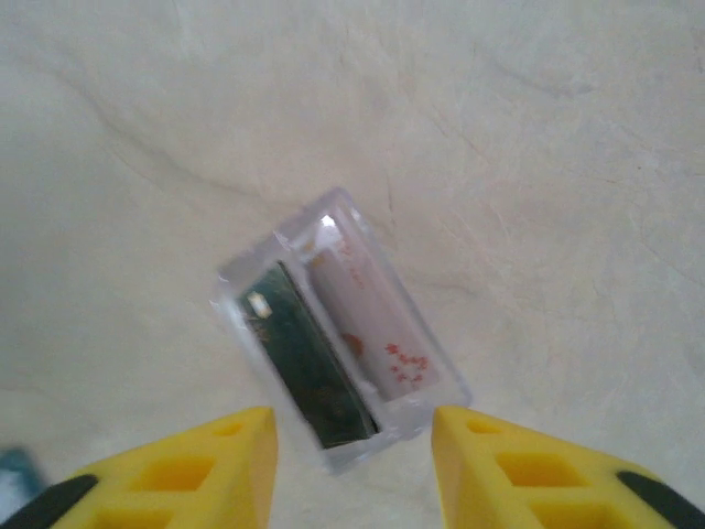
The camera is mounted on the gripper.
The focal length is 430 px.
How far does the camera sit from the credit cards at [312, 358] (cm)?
18.7 centimetres
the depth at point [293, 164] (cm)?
24.7 centimetres
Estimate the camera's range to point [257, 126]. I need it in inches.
9.8 inches
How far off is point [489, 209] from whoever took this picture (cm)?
24.3 centimetres
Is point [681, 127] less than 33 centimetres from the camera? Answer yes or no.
yes
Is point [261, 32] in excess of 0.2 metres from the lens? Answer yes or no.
yes
